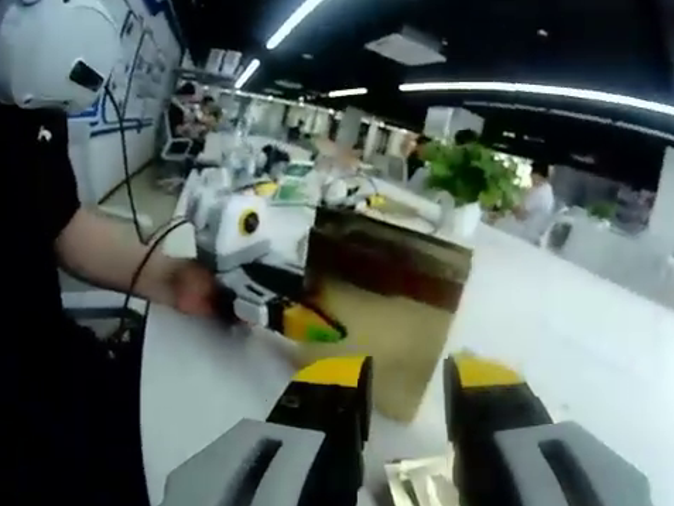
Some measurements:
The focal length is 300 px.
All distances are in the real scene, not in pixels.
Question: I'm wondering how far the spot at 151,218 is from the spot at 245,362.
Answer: 2.89 m

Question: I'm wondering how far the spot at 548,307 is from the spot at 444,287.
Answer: 0.49 m

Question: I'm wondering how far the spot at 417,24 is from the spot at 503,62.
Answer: 1.29 m

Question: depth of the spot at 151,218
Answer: 2.54 m

